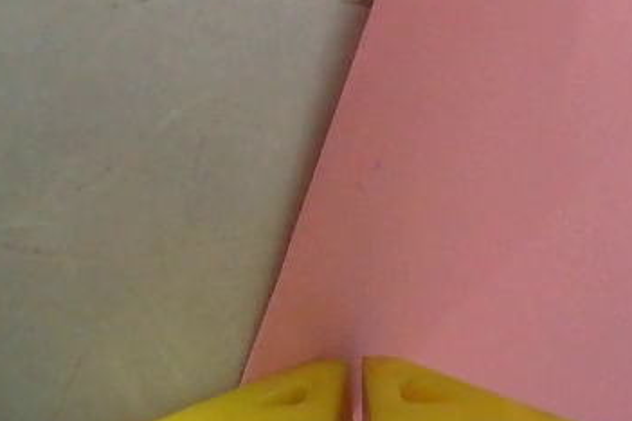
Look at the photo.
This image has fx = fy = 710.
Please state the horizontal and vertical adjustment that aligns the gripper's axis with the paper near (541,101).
Right: 2.6 centimeters and up: 3.3 centimeters
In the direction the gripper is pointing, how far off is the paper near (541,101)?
2.1 centimeters
